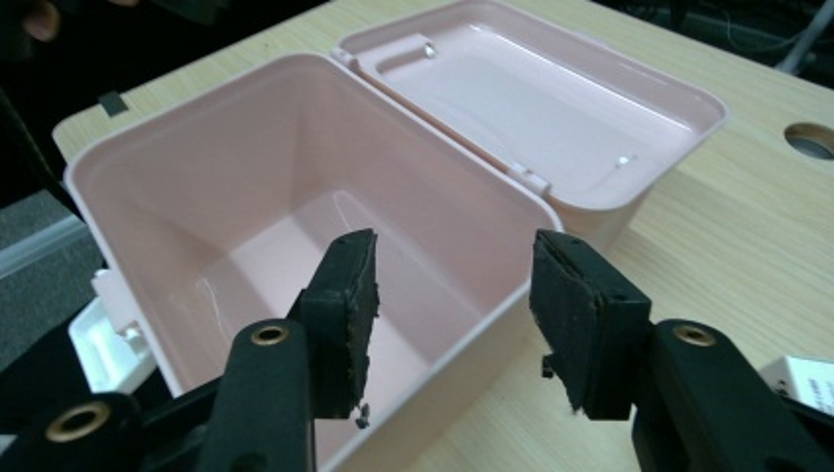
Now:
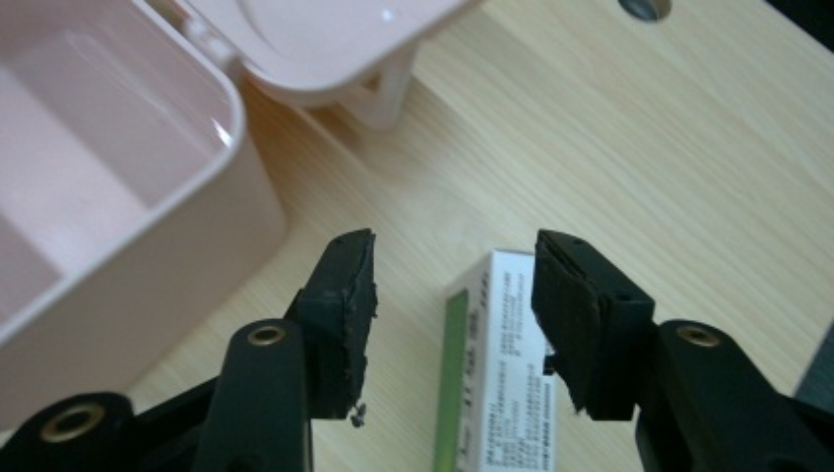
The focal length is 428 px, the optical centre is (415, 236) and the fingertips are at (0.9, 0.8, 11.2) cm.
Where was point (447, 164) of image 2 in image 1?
[656, 290]
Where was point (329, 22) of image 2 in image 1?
[576, 168]
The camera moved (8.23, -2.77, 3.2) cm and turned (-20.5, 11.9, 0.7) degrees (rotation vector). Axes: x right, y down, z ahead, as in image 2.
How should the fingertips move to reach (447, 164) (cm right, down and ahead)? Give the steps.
Same point in image 1: (656, 290)
Lens distortion: small
With the camera's turn undone = (656, 290) rotated by (20.5, -11.9, -0.7) degrees = (552, 134)
Disparity in x = 552 - 447 = 105 px
Pixels from centre = 552 - 415 = 137 px
Depth = (focal length × move right - pixels from centre × move ahead) / disparity = (428 × 8.23 - 137 × 3.2) / 105 = (3522.44 - 438.4) / 105 = 3084.04 / 105 = 29.4 cm
Right of the camera = (x - centre x) × depth / focal length = (447 - 415) × 29.4 / 428 = 2.2 cm
Down from the camera = (y - centre y) × depth / focal length = (164 - 236) × 29.4 / 428 = -4.9 cm
From the fingertips = (right, down, depth) - fingertips = (2.2, -4.9, 29.4) - (0.9, 0.8, 11.2) = (1.3, -5.7, 18.2) cm
If I closed now, would that point be between the fingertips? no
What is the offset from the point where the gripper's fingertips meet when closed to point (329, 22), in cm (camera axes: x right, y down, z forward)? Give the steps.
Same point in image 1: (576, 168)
Lens distortion: small
With the camera's turn undone = (576, 168) rotated by (20.5, -11.9, -0.7) degrees = (492, 1)
Disparity in x = 492 - 329 = 163 px
Pixels from centre = 492 - 415 = 77 px
Depth = (focal length × move right - pixels from centre × move ahead) / disparity = (428 × 8.23 - 77 × 3.2) / 163 = (3522.44 - 246.4) / 163 = 3276.04 / 163 = 20.1 cm
Right of the camera = (x - centre x) × depth / focal length = (329 - 415) × 20.1 / 428 = -4.0 cm
Down from the camera = (y - centre y) × depth / focal length = (22 - 236) × 20.1 / 428 = -10.1 cm
From the fingertips = (right, down, depth) - fingertips = (-4.0, -10.1, 20.1) - (0.9, 0.8, 11.2) = (-4.9, -10.9, 8.9) cm
If I closed now, would that point be between the fingertips? no
